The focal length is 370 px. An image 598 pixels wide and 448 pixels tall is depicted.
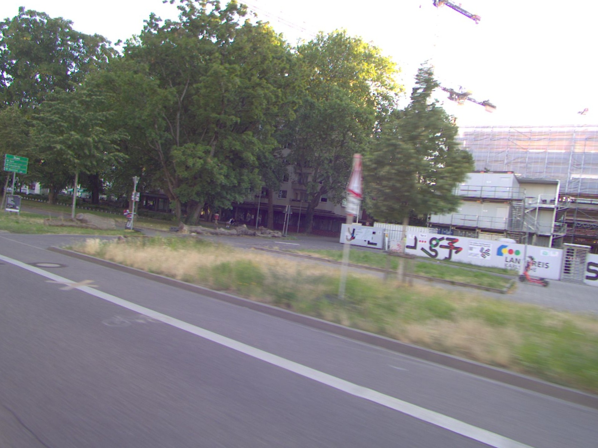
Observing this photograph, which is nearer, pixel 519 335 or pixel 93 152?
pixel 519 335

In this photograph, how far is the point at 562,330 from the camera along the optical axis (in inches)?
250

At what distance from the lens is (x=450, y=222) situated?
3781cm

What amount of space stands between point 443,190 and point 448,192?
13 cm

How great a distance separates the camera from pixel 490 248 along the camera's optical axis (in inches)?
1044

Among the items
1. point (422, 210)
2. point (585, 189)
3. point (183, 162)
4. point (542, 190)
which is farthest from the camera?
point (585, 189)

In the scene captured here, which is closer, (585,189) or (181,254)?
(181,254)

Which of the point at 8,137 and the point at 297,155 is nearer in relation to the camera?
the point at 8,137

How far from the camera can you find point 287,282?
7.83 metres

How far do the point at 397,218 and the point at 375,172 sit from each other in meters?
1.56

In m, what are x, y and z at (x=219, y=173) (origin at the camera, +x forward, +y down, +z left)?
(23.76, -3.09, 5.02)

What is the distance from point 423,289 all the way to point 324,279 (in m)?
3.15

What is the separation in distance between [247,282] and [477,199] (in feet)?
113

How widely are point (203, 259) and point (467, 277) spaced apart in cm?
1107

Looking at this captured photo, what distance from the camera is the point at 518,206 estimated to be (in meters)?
34.7

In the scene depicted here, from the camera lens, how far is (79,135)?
20.2m

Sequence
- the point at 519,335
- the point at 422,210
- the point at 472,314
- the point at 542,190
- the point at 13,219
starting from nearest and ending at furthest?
the point at 519,335
the point at 472,314
the point at 422,210
the point at 13,219
the point at 542,190

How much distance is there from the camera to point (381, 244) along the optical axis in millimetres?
36349

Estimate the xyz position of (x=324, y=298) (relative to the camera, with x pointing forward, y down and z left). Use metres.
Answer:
(6.72, 1.32, -0.47)

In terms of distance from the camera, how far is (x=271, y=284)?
8313 millimetres

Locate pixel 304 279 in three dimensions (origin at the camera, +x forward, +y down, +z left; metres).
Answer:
(8.82, 1.29, -0.13)

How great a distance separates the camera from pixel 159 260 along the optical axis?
388 inches

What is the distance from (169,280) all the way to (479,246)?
2480 cm
